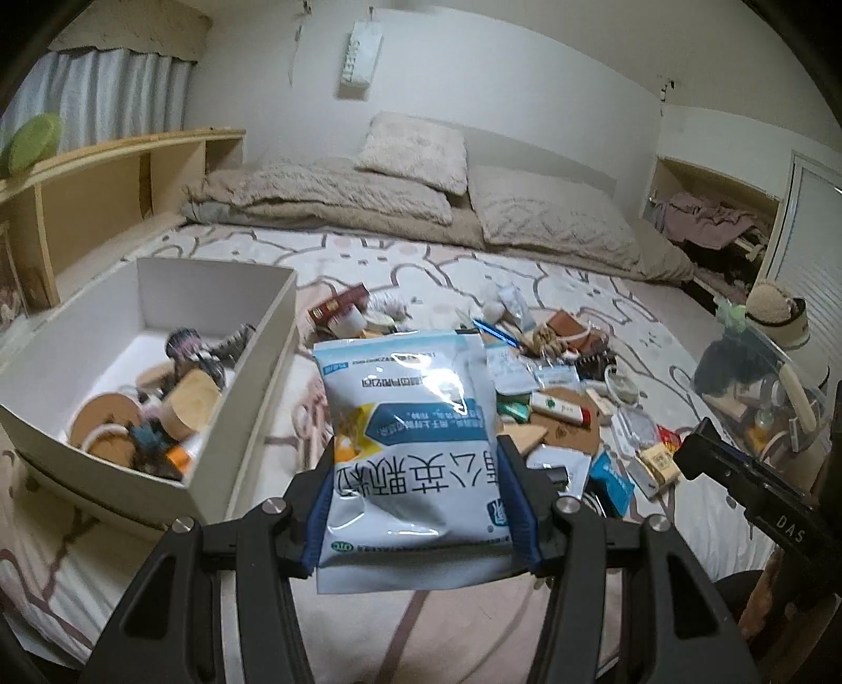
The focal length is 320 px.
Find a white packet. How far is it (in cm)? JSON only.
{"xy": [416, 516], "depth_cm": 8.6}
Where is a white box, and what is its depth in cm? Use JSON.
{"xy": [150, 298], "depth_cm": 34.3}
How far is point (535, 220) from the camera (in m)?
0.934
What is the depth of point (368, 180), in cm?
88.2
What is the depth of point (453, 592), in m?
0.200
